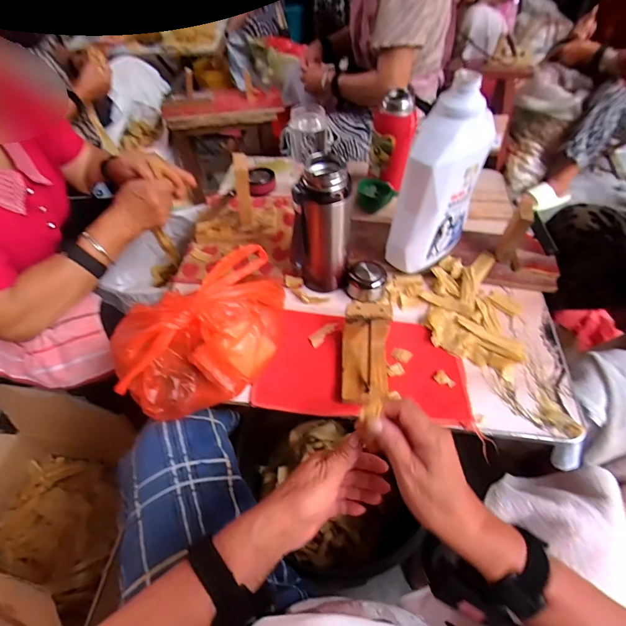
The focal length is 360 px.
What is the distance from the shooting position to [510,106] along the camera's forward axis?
123.1cm

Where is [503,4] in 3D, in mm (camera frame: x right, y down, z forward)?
(756, -1225, 1429)

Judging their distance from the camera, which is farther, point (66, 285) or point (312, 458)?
point (66, 285)

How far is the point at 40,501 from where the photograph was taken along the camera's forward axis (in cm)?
73.6

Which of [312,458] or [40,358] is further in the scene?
[40,358]

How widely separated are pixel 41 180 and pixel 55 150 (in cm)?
7.9

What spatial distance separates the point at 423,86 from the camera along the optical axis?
96.1 centimetres

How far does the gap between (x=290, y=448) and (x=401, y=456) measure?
462mm

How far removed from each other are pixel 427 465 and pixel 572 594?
14.9 cm

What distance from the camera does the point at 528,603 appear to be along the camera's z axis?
285 millimetres

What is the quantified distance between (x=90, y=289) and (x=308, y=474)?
47.1cm

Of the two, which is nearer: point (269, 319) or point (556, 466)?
point (269, 319)

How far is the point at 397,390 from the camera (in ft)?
1.578

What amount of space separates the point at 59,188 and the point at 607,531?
1003 mm

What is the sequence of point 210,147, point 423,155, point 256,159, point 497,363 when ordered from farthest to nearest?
point 210,147 > point 256,159 > point 497,363 > point 423,155

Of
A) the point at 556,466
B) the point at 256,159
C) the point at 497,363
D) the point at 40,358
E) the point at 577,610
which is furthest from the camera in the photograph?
the point at 256,159

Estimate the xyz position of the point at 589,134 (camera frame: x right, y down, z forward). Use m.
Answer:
(0.874, -0.565, 1.138)

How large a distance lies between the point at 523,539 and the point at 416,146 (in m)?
0.430

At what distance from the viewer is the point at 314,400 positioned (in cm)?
47.3

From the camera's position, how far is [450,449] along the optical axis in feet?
1.016

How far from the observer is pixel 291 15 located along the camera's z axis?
2.137 m

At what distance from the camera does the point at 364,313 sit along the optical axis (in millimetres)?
463

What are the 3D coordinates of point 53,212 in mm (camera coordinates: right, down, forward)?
(-480, -186, 665)
